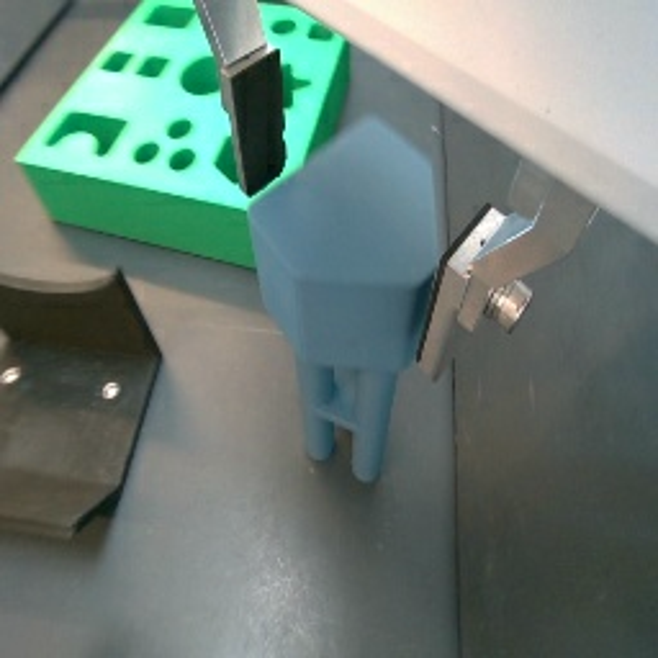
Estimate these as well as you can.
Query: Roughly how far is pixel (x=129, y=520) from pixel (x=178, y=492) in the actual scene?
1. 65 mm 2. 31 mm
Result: 2.
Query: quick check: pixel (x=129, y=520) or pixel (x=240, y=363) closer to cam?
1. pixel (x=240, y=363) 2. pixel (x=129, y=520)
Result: 2.
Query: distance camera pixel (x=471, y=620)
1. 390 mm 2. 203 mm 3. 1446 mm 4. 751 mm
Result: 2.
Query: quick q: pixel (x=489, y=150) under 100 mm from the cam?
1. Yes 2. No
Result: 2.
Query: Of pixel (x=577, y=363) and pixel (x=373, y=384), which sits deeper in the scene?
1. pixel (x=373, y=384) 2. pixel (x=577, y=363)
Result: 2.
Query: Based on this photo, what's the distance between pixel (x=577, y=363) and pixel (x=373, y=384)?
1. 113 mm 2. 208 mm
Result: 1.
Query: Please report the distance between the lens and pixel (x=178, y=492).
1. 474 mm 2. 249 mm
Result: 2.
